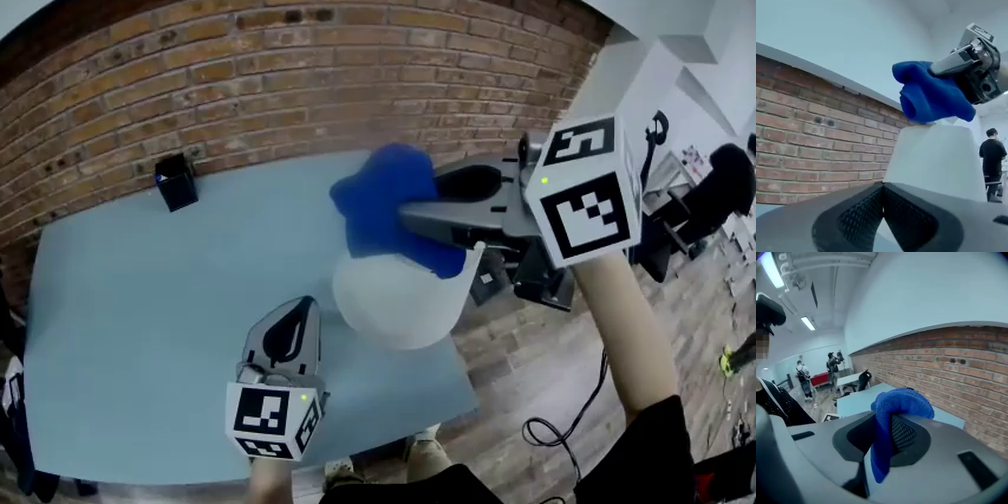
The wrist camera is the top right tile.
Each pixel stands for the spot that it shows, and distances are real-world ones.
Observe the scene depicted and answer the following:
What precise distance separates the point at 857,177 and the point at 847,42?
831 mm

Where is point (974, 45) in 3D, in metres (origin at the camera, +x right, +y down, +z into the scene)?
(0.173, -0.150, 0.173)

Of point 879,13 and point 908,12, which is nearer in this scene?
point 879,13

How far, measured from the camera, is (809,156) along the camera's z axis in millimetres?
576

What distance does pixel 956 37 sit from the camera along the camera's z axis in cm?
136.1

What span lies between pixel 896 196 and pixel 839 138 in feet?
2.19

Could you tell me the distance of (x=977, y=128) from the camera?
380.1 centimetres

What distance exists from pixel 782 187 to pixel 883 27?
4.291 feet

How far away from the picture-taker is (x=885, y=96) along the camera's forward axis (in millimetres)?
813

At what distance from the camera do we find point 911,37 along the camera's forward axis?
1.20m

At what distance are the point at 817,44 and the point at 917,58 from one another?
1.05 m

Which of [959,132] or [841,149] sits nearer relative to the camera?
[959,132]

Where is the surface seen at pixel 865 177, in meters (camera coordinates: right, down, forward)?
(-0.112, 0.349, 0.791)

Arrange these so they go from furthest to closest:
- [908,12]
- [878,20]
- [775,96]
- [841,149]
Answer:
1. [908,12]
2. [878,20]
3. [841,149]
4. [775,96]

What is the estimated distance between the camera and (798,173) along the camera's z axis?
0.53 m

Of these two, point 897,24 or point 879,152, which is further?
point 897,24

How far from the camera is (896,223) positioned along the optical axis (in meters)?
0.09

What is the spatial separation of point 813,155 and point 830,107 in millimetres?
283

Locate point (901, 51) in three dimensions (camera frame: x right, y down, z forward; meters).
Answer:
(0.176, -0.675, 1.011)

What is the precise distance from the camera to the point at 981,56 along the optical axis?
0.558 ft

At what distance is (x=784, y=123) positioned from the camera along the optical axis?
51.0 centimetres

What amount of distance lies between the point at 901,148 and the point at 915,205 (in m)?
0.14

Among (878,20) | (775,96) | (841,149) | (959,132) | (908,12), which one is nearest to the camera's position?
(959,132)
